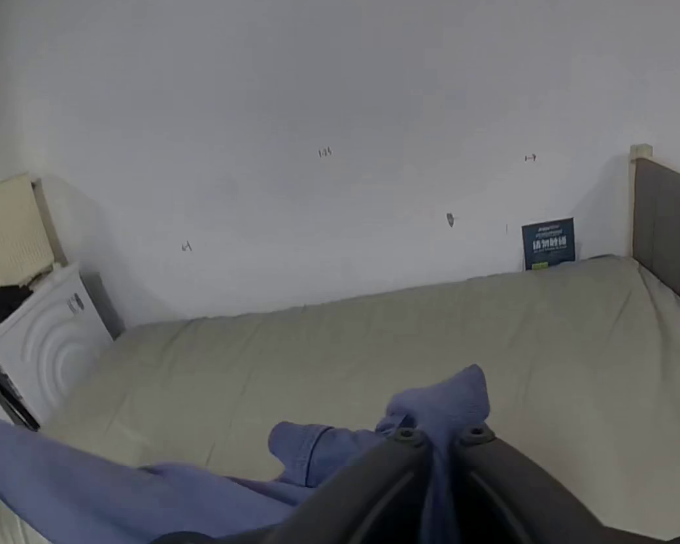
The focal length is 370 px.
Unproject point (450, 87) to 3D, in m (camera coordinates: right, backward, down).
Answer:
(0.294, -0.946, -0.534)

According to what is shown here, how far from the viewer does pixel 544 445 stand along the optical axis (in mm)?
523

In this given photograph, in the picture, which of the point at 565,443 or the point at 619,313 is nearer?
the point at 565,443

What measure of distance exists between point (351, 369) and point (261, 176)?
27.24 inches

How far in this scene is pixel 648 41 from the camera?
69.6 centimetres

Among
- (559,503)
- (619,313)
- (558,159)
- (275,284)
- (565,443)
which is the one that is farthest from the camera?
(275,284)

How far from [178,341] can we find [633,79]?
1.77m

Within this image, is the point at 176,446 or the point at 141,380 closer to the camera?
the point at 176,446

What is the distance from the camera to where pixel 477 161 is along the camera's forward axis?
1.02 meters

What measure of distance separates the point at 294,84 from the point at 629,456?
1.24 metres

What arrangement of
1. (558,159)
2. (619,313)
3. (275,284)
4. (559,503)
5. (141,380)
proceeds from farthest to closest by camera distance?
(275,284) → (141,380) → (558,159) → (619,313) → (559,503)

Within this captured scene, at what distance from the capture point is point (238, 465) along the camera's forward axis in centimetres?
71.7

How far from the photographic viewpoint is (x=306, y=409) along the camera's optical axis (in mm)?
816

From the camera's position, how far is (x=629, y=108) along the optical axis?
2.667ft

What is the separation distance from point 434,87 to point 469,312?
652mm

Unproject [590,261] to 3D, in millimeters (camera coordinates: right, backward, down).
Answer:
(778, -980, -28)

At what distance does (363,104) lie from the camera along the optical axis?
1.03 metres

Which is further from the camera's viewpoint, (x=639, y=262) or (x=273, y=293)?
(x=273, y=293)

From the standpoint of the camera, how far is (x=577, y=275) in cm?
92.3

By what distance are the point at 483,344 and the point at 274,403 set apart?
520 millimetres

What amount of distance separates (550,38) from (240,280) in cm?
133.0

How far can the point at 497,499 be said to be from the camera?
0.06 metres

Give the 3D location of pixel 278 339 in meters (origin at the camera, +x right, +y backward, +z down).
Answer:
(-0.192, -1.135, 0.202)
